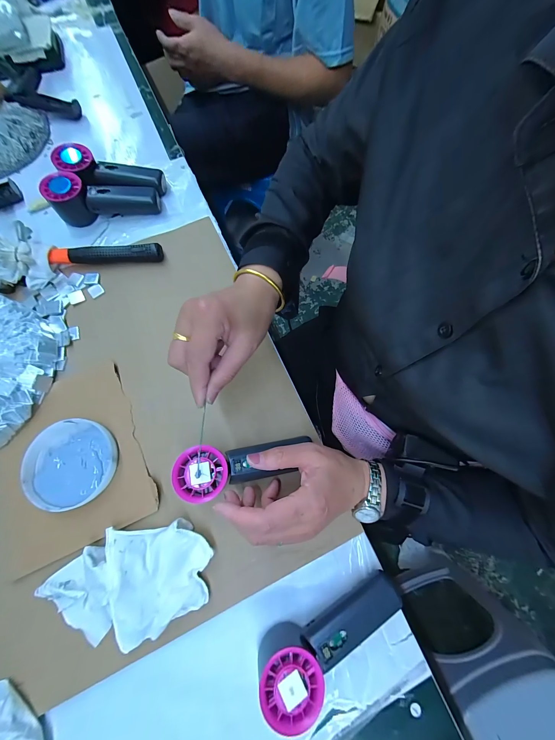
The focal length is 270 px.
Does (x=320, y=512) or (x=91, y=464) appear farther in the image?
(x=91, y=464)

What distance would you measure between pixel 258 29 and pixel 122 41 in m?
0.305

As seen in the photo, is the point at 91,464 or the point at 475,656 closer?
the point at 91,464

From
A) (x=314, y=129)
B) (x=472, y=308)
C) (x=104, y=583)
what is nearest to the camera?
(x=472, y=308)

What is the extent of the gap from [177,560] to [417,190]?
1.313 ft

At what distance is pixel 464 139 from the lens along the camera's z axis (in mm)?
168

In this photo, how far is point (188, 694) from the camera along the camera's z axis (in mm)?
272

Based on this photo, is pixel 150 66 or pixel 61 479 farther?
pixel 150 66

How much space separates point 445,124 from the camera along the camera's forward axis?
17.4 cm

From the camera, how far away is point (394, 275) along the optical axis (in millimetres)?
222

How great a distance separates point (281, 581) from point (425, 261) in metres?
0.349

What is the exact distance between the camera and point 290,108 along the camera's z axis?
64.8 centimetres

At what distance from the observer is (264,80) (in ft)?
1.984

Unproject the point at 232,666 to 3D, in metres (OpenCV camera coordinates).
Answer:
(-0.046, 0.307, 0.280)

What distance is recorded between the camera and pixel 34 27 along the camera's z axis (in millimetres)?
568

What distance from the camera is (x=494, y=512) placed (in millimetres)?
277

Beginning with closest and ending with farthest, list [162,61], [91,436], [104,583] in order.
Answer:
[104,583]
[91,436]
[162,61]

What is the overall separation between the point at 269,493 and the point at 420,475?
0.174m

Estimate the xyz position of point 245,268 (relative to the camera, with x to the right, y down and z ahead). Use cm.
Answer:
(-3.5, -10.9, 28.9)

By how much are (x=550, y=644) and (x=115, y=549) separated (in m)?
1.323

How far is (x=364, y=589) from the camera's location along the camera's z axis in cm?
28.2

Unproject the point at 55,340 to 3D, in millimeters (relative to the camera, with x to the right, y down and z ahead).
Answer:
(-304, -41, 371)

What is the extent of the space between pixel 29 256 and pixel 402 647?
26.53 inches
